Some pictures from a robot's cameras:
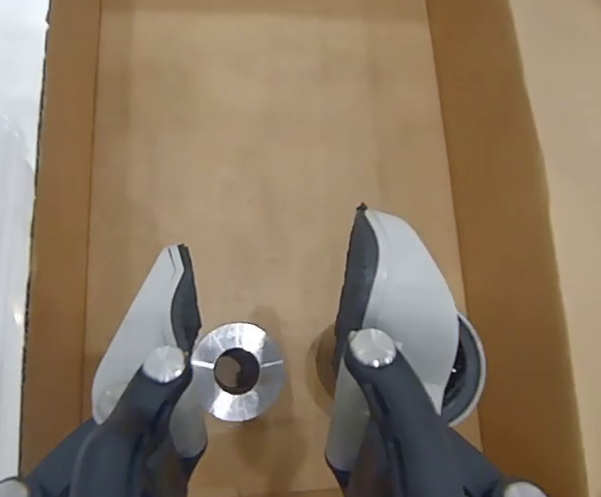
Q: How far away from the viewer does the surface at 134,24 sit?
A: 10.1 inches
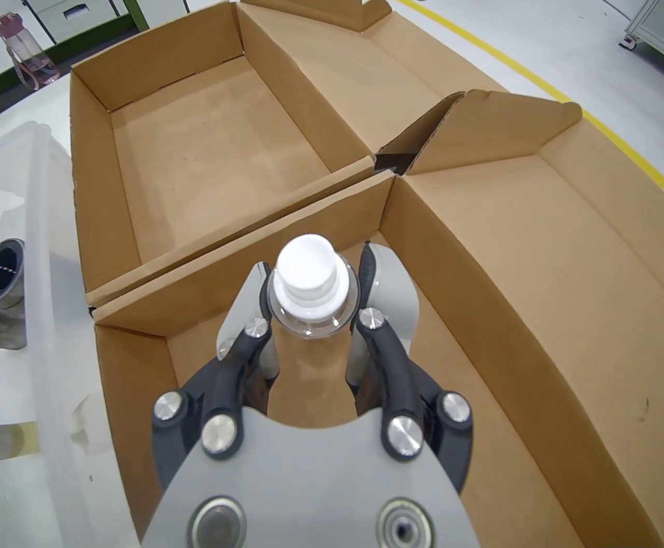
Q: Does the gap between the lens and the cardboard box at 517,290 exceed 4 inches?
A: yes
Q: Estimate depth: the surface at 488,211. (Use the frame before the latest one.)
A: 9.3 inches
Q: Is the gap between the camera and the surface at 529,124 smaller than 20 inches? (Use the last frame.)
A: yes
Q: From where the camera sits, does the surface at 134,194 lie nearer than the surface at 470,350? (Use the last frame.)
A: no
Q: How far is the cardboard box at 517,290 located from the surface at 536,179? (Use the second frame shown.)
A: 5.9 inches
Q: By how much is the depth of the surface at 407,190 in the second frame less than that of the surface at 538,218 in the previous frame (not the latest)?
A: 1.6 inches
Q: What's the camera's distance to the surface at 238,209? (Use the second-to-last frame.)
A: 9.6 inches
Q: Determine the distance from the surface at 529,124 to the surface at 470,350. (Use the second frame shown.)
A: 7.6 inches
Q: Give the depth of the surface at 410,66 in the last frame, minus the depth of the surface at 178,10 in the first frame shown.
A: 3.0 inches
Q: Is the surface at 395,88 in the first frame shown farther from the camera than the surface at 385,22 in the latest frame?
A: no
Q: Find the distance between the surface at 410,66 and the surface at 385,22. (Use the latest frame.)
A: 4.3 inches
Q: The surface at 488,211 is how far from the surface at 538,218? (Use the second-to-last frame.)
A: 1.3 inches
